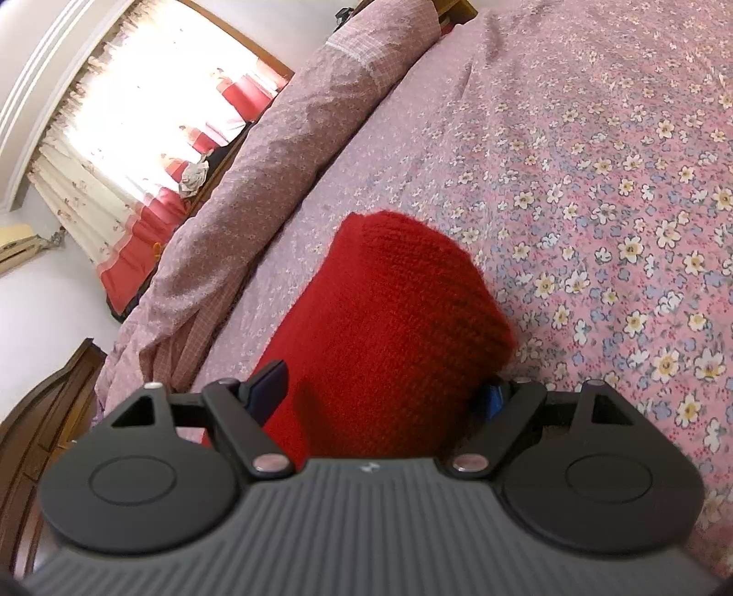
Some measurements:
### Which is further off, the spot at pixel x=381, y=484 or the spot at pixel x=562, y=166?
the spot at pixel x=562, y=166

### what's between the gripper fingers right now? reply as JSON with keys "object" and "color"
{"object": "fuzzy folded cloth", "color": "red"}

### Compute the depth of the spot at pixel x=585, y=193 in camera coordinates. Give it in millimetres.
136 mm

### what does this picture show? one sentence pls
A gripper with a red fuzzy cloth between its fingers over a pink floral bedsheet, in a room with a curtained window.

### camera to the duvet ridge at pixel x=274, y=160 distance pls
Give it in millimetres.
575 mm

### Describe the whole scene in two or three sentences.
A dark gripper is at the bottom of a tilted view, with a fuzzy red cloth bunched up between its fingers. Below and behind it is a surface covered in pink floral fabric, with a long roll of similar fabric along the far side. A bright window with white and red curtains and some brown wooden furniture are in the background.

